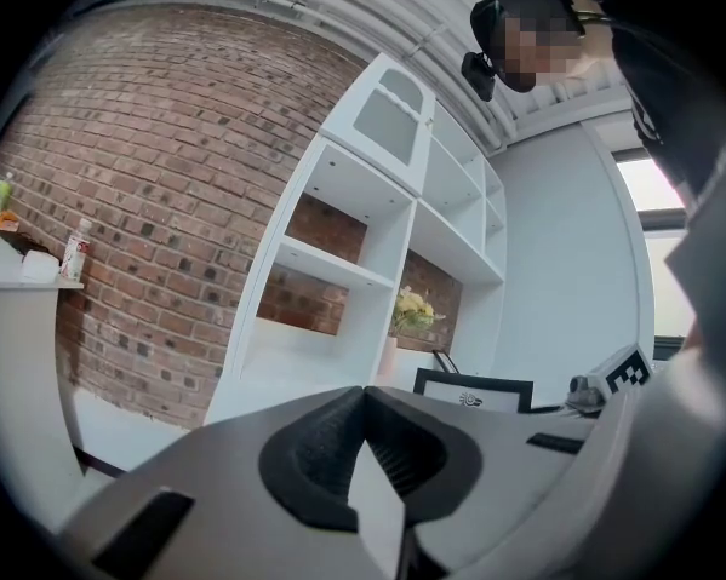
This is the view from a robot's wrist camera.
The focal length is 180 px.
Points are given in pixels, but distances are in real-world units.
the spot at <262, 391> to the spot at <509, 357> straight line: 132 cm
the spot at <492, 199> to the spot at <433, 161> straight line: 61 cm
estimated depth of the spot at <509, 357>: 93 cm
